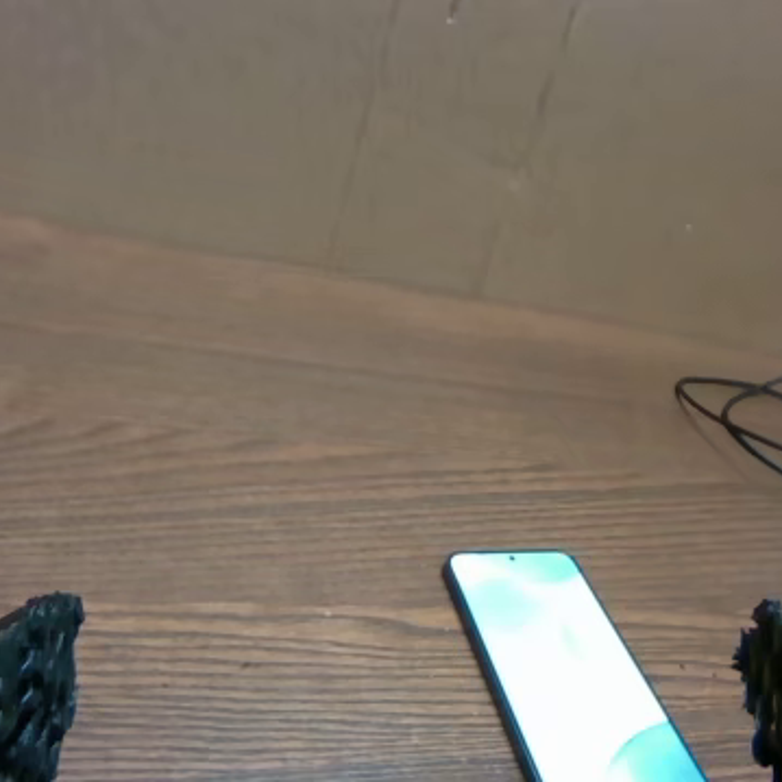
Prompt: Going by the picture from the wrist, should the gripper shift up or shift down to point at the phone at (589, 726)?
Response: down

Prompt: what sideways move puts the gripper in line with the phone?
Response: right by 7 cm

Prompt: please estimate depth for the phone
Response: 29 cm

